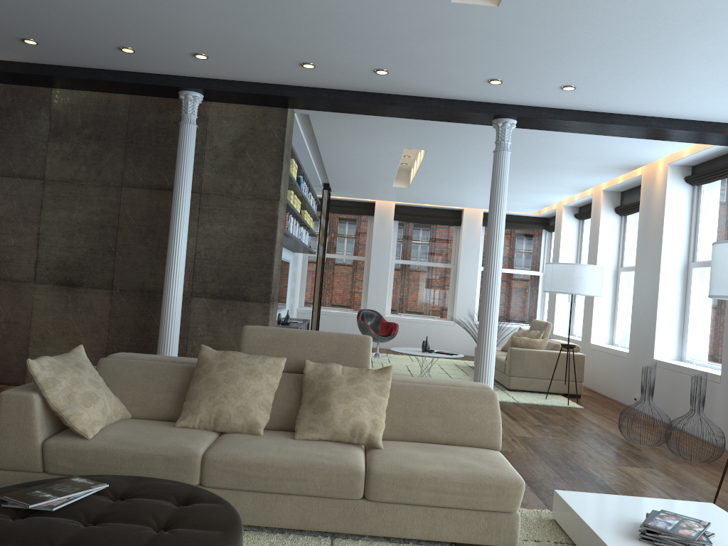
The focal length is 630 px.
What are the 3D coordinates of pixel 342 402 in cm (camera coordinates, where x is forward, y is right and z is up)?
(342, -12, -70)

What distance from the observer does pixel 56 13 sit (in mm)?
4518

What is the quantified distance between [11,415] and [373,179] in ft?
25.7

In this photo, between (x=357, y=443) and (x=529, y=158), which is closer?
(x=357, y=443)

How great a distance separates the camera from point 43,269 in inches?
240

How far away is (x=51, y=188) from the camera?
6108 mm

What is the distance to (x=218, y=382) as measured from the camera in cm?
347

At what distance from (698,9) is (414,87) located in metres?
2.36

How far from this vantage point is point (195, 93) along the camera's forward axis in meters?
5.83

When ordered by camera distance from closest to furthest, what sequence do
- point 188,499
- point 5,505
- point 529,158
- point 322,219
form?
point 5,505
point 188,499
point 529,158
point 322,219

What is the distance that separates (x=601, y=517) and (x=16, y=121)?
19.9 feet

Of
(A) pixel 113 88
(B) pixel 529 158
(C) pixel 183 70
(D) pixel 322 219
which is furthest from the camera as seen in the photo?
(D) pixel 322 219

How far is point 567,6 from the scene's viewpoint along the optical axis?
3.74m

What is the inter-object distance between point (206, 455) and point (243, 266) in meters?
3.23

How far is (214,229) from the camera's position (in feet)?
20.0

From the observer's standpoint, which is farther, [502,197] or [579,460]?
[502,197]

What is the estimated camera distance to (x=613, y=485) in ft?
14.4

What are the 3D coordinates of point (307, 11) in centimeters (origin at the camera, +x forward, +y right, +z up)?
(412, -37, 171)

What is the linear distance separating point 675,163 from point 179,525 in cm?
715

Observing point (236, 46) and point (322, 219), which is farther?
point (322, 219)

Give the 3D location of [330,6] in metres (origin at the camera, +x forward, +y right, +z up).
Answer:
(4.02, -0.22, 1.70)

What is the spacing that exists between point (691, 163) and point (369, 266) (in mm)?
7016

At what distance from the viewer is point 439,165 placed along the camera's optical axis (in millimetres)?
8719
